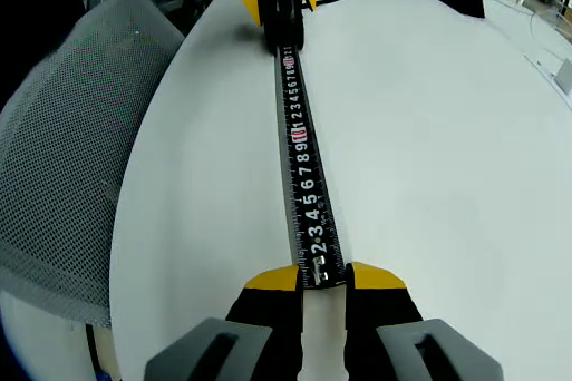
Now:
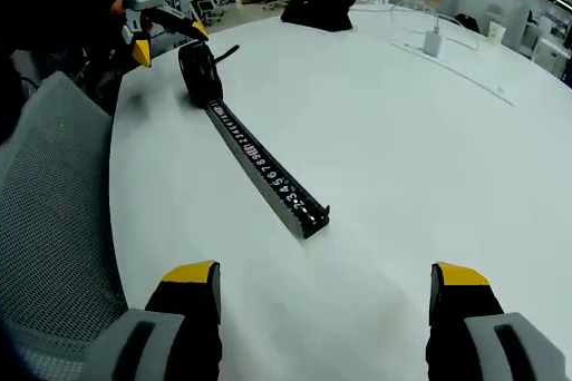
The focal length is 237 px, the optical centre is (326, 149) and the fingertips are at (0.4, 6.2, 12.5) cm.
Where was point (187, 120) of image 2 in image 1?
[253, 64]
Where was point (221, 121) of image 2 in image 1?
[282, 78]
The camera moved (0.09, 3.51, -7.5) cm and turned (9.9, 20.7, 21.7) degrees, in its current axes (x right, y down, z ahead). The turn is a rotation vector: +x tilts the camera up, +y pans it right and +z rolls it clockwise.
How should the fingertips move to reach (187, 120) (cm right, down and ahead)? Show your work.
Match in image 1: (253, 64)
Lens distortion: too large to triangulate
Estimated depth ≈ 28.0 cm
Right of the camera ≈ -18.8 cm
Down from the camera ≈ -3.8 cm
Offset = (right, down, depth) − fingertips = (-18.8, -3.8, 28.0) − (0.4, 6.2, 12.5) = (-19.2, -10.0, 15.5) cm
Between the fingers? no
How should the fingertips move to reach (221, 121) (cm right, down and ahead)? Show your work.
Match in image 1: (282, 78)
Lens distortion: too large to triangulate
Estimated depth ≈ 25.9 cm
Right of the camera ≈ -12.4 cm
Down from the camera ≈ -3.2 cm
Offset = (right, down, depth) − fingertips = (-12.4, -3.2, 25.9) − (0.4, 6.2, 12.5) = (-12.8, -9.4, 13.4) cm
Between the fingers? no
